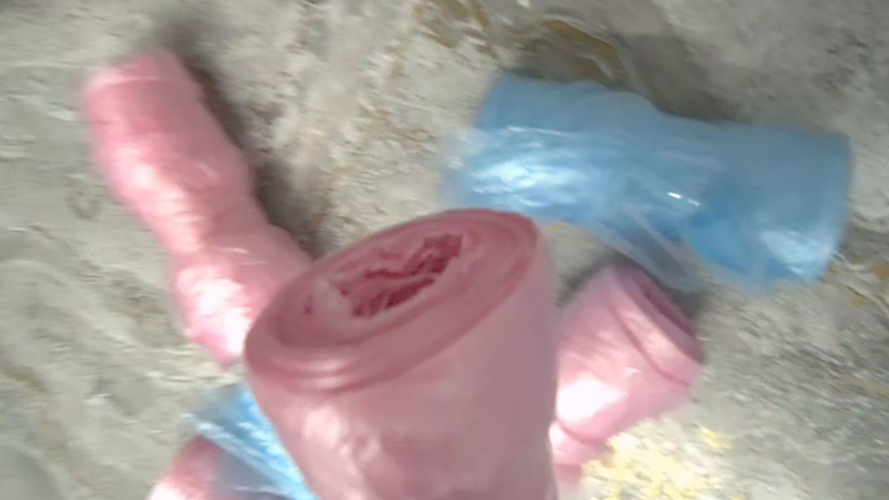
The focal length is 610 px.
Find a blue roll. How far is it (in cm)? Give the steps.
Location: (725, 196)
Edges: (450, 147), (843, 229)
Size in the image = √((843 - 450)² + (229 - 147)²) = 401 px
Actual size ≈ 10.1 cm
Distance = focal length × actual size / size in the image = 610 × 10.1 / 401 = 15.4 cm
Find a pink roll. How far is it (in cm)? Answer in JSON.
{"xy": [177, 169], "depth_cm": 20.4}
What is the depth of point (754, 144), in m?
0.156
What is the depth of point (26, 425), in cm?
28.5
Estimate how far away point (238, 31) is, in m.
0.223
